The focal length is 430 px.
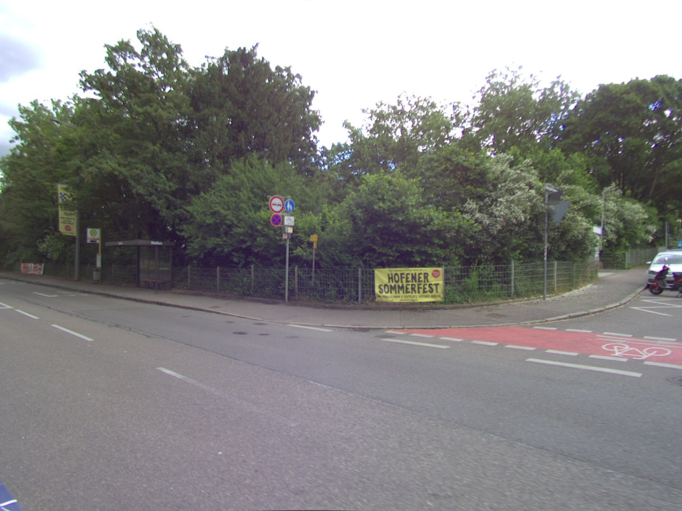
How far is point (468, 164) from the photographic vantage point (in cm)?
1417

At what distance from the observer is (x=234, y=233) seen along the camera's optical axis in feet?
57.1

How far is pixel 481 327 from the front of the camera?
33.9ft

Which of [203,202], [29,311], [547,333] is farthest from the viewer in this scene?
[203,202]

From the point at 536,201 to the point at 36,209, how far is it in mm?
38535

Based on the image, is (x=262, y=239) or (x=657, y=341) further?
(x=262, y=239)

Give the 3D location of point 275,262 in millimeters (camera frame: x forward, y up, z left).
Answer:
(15510, -267, 2400)

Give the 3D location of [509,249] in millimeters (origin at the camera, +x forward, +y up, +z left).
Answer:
(13955, 193, -5331)

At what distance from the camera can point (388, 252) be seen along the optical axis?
13.2 meters

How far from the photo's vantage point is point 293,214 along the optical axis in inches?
599

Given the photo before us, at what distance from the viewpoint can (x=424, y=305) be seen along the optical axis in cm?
1257

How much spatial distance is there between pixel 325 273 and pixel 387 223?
3.65 metres

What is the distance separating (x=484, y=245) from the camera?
1399cm

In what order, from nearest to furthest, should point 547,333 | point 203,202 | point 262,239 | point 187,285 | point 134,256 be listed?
point 547,333 → point 262,239 → point 203,202 → point 187,285 → point 134,256

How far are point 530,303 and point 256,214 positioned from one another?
10346 millimetres

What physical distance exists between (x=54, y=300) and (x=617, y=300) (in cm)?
2095

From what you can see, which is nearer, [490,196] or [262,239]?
[490,196]

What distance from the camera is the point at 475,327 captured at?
411 inches

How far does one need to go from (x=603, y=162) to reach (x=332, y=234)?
3159 cm

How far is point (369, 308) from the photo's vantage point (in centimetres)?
1300

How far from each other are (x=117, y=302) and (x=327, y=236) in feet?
31.0

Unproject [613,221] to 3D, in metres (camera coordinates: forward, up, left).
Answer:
(27.85, 2.07, -16.94)
